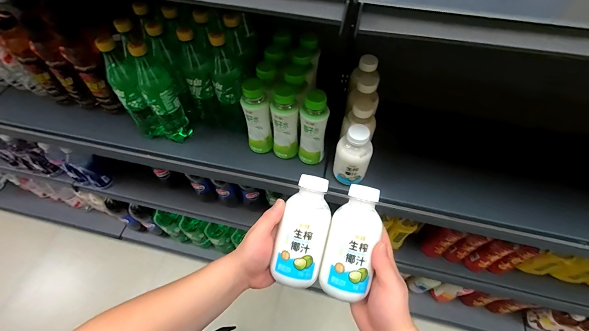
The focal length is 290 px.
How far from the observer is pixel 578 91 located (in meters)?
0.792

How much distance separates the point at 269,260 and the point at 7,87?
0.921 meters

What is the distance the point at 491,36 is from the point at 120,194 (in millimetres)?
1161

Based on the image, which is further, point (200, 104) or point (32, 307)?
point (32, 307)

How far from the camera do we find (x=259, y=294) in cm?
132.2

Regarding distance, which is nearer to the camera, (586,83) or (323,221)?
(323,221)

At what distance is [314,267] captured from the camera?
372mm

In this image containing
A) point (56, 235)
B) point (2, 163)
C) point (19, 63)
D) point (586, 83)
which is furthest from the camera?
point (56, 235)

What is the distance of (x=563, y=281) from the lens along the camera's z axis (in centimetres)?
88.2

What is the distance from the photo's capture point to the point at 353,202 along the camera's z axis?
38.1cm

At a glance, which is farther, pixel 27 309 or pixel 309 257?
pixel 27 309

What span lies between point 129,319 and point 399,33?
17.50 inches

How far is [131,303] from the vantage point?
351 millimetres

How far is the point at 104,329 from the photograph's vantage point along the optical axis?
323 mm

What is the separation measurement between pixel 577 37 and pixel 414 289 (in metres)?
1.125

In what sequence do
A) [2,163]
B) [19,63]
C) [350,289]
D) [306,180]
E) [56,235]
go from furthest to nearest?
[56,235] → [2,163] → [19,63] → [306,180] → [350,289]

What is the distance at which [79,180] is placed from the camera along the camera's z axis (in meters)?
1.028

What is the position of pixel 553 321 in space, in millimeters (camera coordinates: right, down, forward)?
(970, 586, 1078)

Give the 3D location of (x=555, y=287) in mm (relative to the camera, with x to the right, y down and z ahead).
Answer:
(825, 386, 908)

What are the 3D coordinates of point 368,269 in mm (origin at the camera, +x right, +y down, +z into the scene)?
(93, 130, 358)

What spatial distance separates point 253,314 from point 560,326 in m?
1.197

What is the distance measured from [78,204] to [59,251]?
0.979ft

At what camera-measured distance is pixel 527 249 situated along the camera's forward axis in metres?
0.756
